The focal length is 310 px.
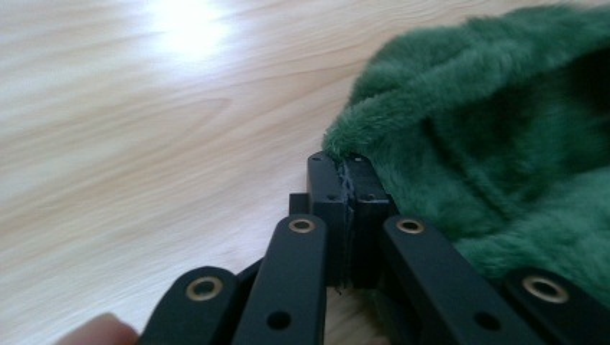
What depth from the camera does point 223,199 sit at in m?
0.116

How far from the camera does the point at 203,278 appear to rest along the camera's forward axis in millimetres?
62

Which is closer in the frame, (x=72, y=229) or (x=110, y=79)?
(x=72, y=229)

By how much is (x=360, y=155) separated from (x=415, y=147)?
0.074 ft

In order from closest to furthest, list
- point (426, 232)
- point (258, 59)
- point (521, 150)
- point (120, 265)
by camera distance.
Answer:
point (426, 232) → point (120, 265) → point (521, 150) → point (258, 59)

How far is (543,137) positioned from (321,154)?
0.098 m

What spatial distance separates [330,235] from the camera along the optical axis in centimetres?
8.0

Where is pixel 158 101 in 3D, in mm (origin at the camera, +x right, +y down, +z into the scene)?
(-62, -30, 131)

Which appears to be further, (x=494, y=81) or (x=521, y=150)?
(x=521, y=150)

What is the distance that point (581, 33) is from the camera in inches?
3.38

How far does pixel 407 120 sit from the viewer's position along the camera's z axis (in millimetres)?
90

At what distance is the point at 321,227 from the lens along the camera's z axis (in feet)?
0.236

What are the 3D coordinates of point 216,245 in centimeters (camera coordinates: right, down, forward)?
(-3.1, 2.5, 10.9)

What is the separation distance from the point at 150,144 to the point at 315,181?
7.4 cm

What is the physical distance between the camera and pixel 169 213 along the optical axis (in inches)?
4.38

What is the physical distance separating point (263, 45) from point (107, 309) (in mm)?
127

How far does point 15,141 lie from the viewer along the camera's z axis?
0.115 metres

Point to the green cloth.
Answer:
[497,135]
